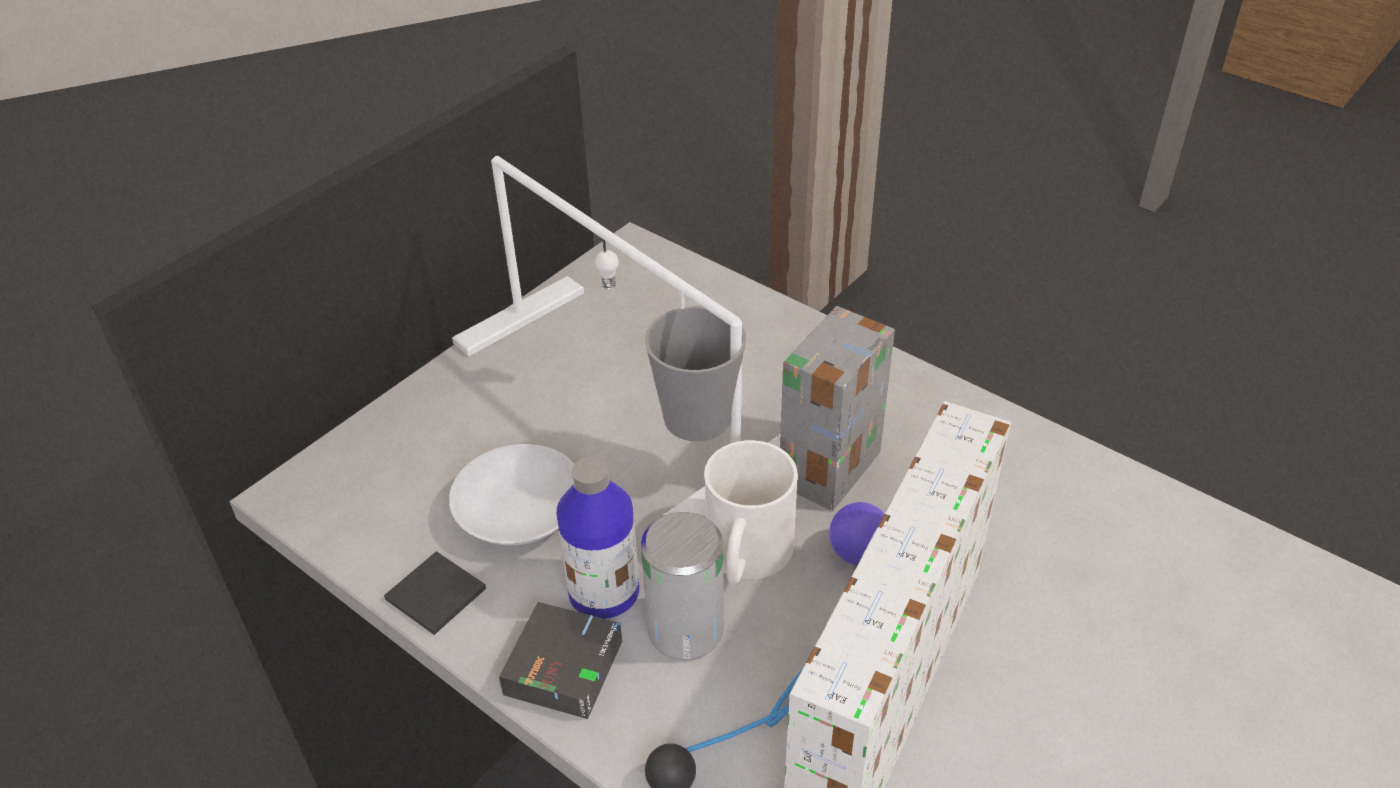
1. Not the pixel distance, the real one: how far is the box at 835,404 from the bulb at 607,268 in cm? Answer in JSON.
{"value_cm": 25.7}
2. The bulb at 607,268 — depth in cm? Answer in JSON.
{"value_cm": 115.8}
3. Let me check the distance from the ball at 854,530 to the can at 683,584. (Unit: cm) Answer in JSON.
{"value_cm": 18.8}
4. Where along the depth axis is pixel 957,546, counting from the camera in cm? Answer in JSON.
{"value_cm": 90.1}
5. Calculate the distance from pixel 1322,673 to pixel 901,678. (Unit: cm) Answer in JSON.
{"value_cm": 42.4}
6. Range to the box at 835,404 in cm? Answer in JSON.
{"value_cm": 107.2}
